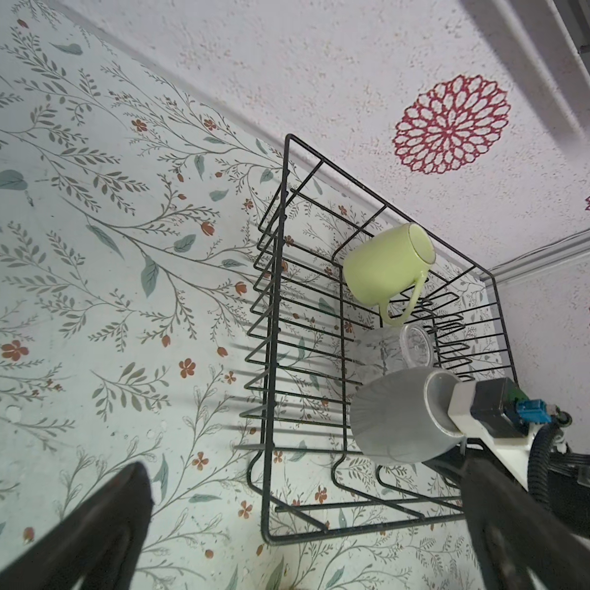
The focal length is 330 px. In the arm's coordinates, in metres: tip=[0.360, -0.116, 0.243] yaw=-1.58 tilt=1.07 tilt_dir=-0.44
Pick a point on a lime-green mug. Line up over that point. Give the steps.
Lime-green mug: pixel (386, 265)
Going straight down, the gripper lands at: (135, 470)
Error right in the image ≈ 0.220 m
Error up in the image ≈ 0.213 m
Image right, in the arm's axes = (cos(yaw), sin(yaw)) = (cos(-1.58), sin(-1.58)) = (-0.009, -1.000)
Image up, in the arm's axes = (-sin(yaw), cos(yaw)) = (1.000, -0.009)
Move = error right * image right + error up * image up = 0.220 * (-0.009, -1.000) + 0.213 * (1.000, -0.009) = (0.211, -0.222) m
New position = tip + move = (0.360, -0.116) + (0.211, -0.222) = (0.571, -0.338) m
Length of the move = sqrt(0.211^2 + (-0.222)^2) = 0.306 m
Lined up before moving (within 0.02 m)? 0.306 >= 0.02, so no
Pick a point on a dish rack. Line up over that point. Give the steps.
Dish rack: pixel (314, 224)
Going straight down, the gripper lands at: (135, 470)
Error right in the image ≈ 0.170 m
Error up in the image ≈ 0.299 m
Image right, in the arm's axes = (cos(yaw), sin(yaw)) = (cos(-1.58), sin(-1.58)) = (-0.009, -1.000)
Image up, in the arm's axes = (-sin(yaw), cos(yaw)) = (1.000, -0.009)
Move = error right * image right + error up * image up = 0.170 * (-0.009, -1.000) + 0.299 * (1.000, -0.009) = (0.297, -0.173) m
New position = tip + move = (0.360, -0.116) + (0.297, -0.173) = (0.657, -0.289) m
Length of the move = sqrt(0.297^2 + (-0.173)^2) = 0.344 m
Lined up before moving (within 0.02 m)? 0.344 >= 0.02, so no
